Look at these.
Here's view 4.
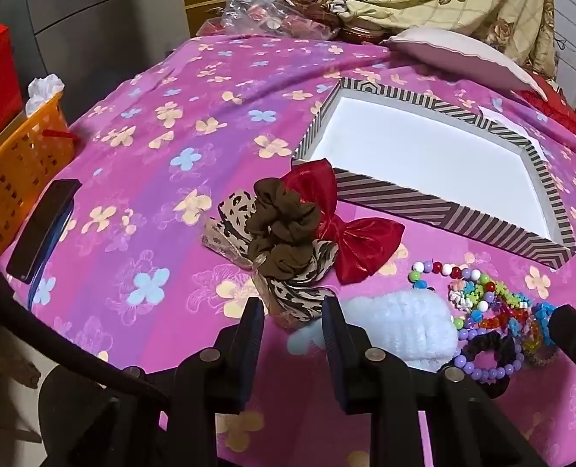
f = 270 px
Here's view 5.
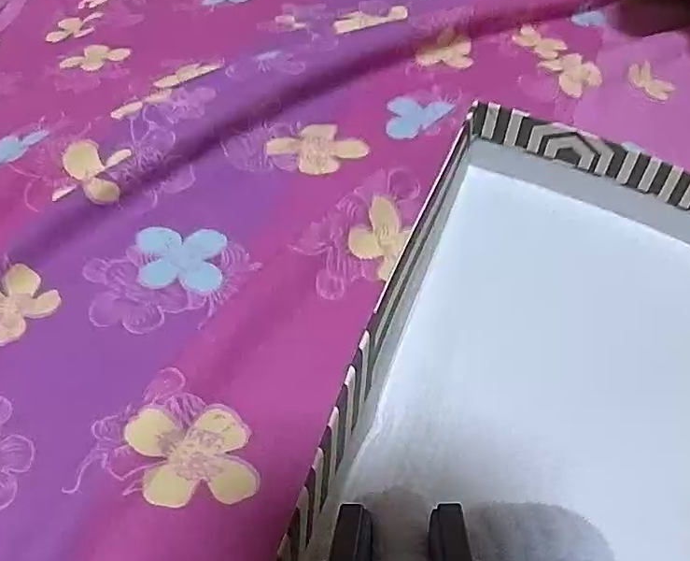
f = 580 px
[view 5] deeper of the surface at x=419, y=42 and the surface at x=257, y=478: surface at x=419, y=42
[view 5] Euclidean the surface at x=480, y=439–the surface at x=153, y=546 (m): 0.109
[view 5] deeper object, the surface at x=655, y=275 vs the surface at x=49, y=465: surface at x=655, y=275
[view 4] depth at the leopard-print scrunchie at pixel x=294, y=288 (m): 0.185
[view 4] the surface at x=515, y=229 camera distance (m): 0.177
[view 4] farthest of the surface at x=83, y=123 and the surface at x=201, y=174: surface at x=83, y=123
